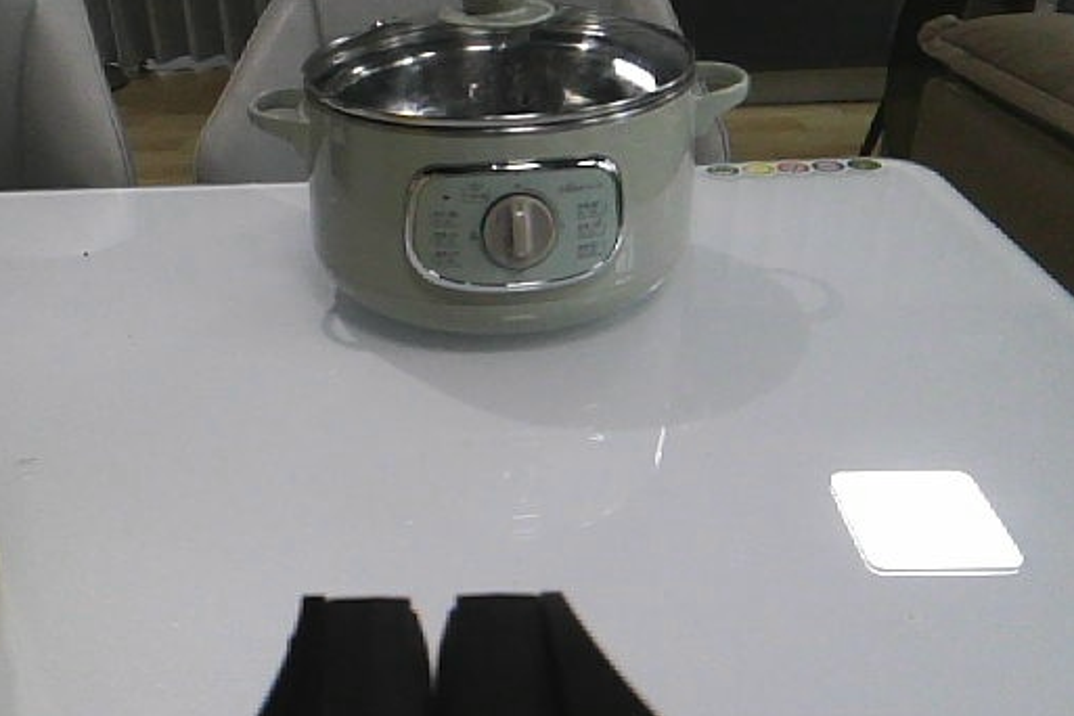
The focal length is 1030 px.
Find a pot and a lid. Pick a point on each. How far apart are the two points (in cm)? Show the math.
Pot: pixel (497, 147), depth ≈ 53.4 cm
Lid: pixel (570, 61), depth ≈ 60.0 cm
Difference in the image plane ≈ 8.0 cm
Depth difference = 60.0 − 53.4 = 6.6 cm
Distance = √(difference in the image plane² + depth difference²) = √(8.0² + 6.6²) = 10.4 cm
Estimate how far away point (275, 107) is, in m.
0.640
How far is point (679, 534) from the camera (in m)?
0.461
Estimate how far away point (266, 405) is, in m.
0.576
